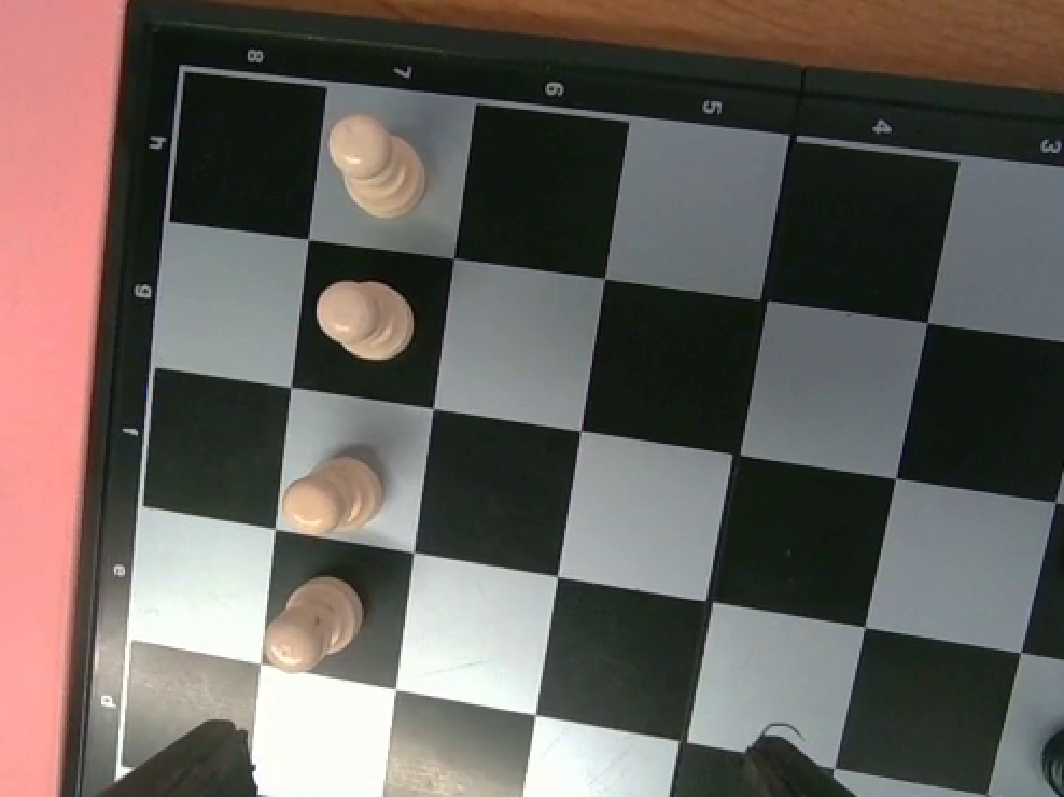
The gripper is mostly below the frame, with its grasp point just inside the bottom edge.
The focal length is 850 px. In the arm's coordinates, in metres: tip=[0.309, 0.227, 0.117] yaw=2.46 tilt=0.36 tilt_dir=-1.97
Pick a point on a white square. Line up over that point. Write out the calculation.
White square: pixel (645, 518)
Going straight down, the gripper lands at: (545, 595)
Error right in the picture ≈ 0.020 m
Error up in the picture ≈ 0.018 m
Picture right, in the arm's axes = (cos(yaw), sin(yaw)) = (cos(2.46), sin(2.46)) = (-0.777, 0.630)
Picture up, in the arm's axes = (-sin(yaw), cos(yaw)) = (-0.630, -0.777)
Move = error right · picture right + error up · picture up = 0.020 · (-0.777, 0.630) + 0.018 · (-0.630, -0.777) = (-0.027, -0.001) m
New position = tip + move = (0.309, 0.227) + (-0.027, -0.001) = (0.282, 0.226) m
Length of the move = √((-0.027)² + (-0.001)²) = 0.027 m
Lined up before moving (within 0.02 m)? 0.027 ≥ 0.02, so no
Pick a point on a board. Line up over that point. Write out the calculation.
Board: pixel (754, 410)
Going straight down, the gripper lands at: (545, 595)
Error right in the picture ≈ 0.043 m
Error up in the picture ≈ 0.041 m
Picture right, in the arm's axes = (cos(yaw), sin(yaw)) = (cos(2.46), sin(2.46)) = (-0.777, 0.630)
Picture up, in the arm's axes = (-sin(yaw), cos(yaw)) = (-0.630, -0.777)
Move = error right · picture right + error up · picture up = 0.043 · (-0.777, 0.630) + 0.041 · (-0.630, -0.777) = (-0.059, -0.005) m
New position = tip + move = (0.309, 0.227) + (-0.059, -0.005) = (0.250, 0.222) m
Length of the move = √((-0.059)² + (-0.005)²) = 0.059 m
Lined up before moving (within 0.02 m)? 0.059 ≥ 0.02, so no
